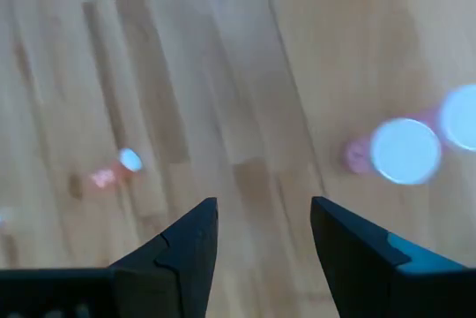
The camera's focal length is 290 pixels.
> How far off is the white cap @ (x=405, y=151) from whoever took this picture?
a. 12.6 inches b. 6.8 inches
b
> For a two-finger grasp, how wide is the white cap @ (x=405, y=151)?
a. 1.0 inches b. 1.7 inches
b
